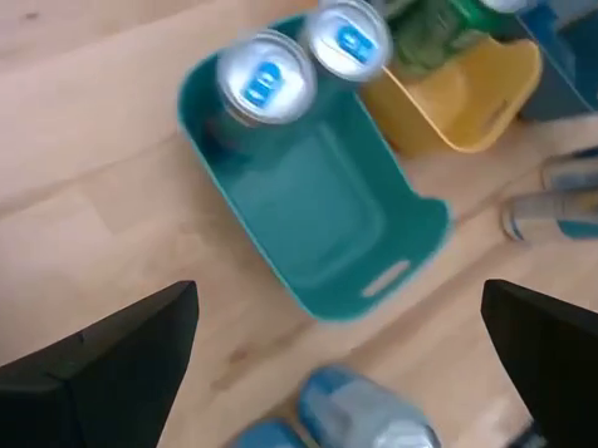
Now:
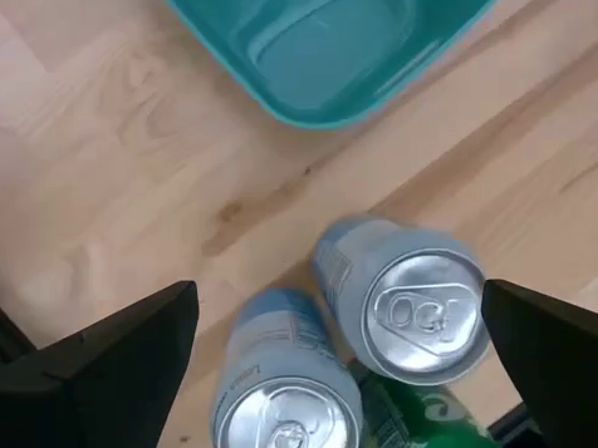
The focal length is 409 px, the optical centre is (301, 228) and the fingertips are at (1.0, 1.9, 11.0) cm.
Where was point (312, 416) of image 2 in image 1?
out of view
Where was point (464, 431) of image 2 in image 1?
out of view
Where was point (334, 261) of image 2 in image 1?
[334, 415]
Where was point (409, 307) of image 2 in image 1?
out of view
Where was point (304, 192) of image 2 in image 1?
[294, 343]
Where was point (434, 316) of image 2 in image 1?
out of view
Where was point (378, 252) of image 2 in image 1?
[373, 416]
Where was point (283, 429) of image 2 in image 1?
out of view
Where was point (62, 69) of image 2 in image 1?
[122, 235]
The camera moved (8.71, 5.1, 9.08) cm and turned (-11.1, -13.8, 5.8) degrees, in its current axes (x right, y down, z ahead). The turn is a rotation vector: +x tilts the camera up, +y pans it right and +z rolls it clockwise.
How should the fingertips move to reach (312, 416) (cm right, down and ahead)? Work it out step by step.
Same point in image 1: out of view, so can't triangulate
Estimated depth ≈ 16.2 cm
Right of the camera = (x - centre x) · depth / focal length = (312 - 301) · 16.2 / 409 = 0.4 cm
Down from the camera = (y - centre y) · depth / focal length = (416 - 228) · 16.2 / 409 = 7.4 cm
From the fingertips = (right, down, depth) - fingertips = (0.4, 7.4, 16.2) - (1.0, 1.9, 11.0) = (-0.6, 5.5, 5.2) cm
Would closing now pinch that exact spot? no
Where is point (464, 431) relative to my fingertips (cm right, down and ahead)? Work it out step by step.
Same point in image 1: out of view, so can't triangulate
Estimated depth ≈ 18.6 cm
Right of the camera = (x - centre x) · depth / focal length = (464 - 301) · 18.6 / 409 = 7.4 cm
Down from the camera = (y - centre y) · depth / focal length = (431 - 228) · 18.6 / 409 = 9.2 cm
From the fingertips = (right, down, depth) - fingertips = (7.4, 9.2, 18.6) - (1.0, 1.9, 11.0) = (6.4, 7.3, 7.6) cm
Would closing now pinch that exact spot? no
